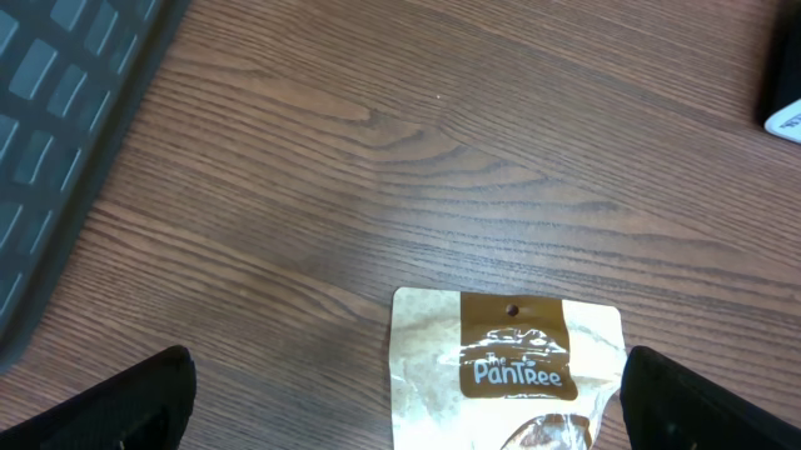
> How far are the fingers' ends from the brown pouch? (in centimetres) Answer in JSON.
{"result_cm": 17.1}
